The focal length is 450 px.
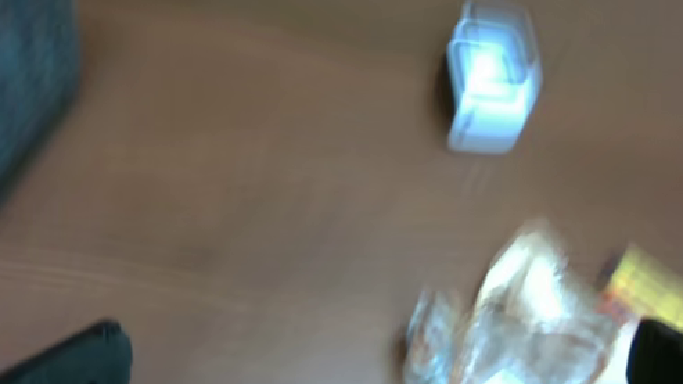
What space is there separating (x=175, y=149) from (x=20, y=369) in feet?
1.271

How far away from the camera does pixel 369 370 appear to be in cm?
33.4

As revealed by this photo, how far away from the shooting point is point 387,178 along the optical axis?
465mm

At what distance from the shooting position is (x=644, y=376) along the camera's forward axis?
0.074 meters

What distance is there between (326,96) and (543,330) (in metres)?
0.340

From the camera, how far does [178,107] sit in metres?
0.475

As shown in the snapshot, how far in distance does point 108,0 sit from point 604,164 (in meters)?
0.659

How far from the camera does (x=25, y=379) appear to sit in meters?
0.070

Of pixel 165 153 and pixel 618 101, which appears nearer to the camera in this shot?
pixel 165 153

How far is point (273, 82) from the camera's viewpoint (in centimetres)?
53.1

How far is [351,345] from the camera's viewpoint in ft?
1.130

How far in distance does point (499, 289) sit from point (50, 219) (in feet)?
1.215

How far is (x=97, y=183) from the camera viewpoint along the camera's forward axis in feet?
1.302

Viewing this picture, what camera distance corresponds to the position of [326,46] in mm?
600

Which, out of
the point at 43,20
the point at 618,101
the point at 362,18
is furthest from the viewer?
the point at 618,101

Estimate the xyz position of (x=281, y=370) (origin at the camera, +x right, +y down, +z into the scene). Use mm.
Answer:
(-42, 127, 324)

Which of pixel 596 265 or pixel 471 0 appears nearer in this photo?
pixel 596 265

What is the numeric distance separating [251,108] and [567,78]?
43.8 cm

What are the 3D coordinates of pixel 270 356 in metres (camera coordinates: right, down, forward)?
(-0.050, 0.119, 0.329)

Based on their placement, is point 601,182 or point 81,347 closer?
point 81,347

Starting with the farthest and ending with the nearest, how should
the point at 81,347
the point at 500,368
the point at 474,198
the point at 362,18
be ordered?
1. the point at 362,18
2. the point at 474,198
3. the point at 500,368
4. the point at 81,347

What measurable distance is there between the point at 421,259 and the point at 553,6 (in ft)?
1.236

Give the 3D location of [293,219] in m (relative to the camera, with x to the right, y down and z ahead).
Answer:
(-0.043, 0.025, 0.411)
